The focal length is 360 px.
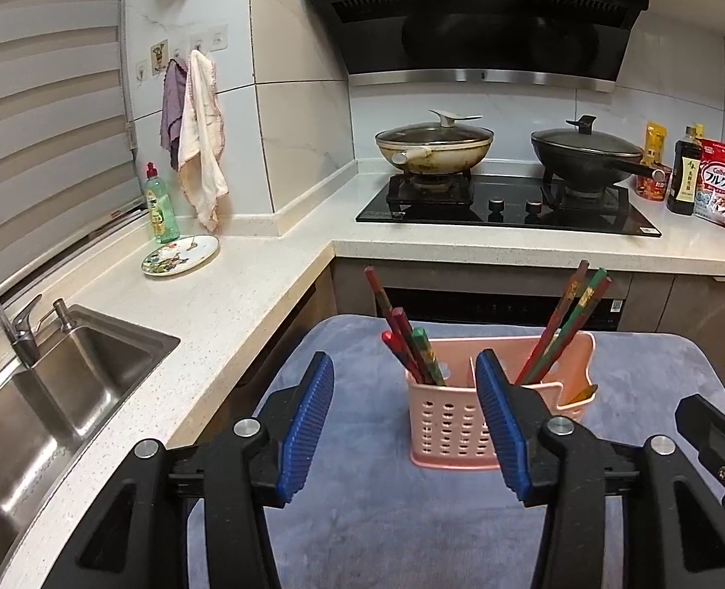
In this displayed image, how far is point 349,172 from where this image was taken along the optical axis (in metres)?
1.19

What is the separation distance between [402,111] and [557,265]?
0.79 m

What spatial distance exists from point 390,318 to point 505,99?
108.2cm

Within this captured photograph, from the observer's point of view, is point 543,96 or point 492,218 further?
point 543,96

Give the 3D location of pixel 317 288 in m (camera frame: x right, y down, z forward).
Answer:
(-0.094, -0.011, 0.738)

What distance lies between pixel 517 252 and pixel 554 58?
67.3 cm

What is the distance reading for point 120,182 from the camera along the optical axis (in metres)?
0.81

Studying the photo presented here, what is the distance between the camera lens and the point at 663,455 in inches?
2.15

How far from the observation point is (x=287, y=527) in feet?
1.04

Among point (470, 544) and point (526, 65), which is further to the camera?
point (526, 65)

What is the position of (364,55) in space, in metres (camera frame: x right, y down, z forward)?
(-0.013, -0.749, 0.950)

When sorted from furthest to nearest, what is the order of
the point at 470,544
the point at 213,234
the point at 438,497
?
the point at 213,234, the point at 438,497, the point at 470,544

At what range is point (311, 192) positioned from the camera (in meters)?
0.94

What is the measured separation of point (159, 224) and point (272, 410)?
954 mm

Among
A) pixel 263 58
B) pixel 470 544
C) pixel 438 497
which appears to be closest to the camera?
pixel 470 544

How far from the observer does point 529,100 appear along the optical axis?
959 mm

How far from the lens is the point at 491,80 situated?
0.92 meters

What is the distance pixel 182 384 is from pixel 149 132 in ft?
2.43

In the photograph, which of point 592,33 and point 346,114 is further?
point 346,114

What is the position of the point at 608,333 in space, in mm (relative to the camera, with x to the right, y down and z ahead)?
(408, 74, 497)

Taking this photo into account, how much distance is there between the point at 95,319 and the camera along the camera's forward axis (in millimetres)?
594

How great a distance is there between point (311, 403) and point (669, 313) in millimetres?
910

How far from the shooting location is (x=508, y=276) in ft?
2.32
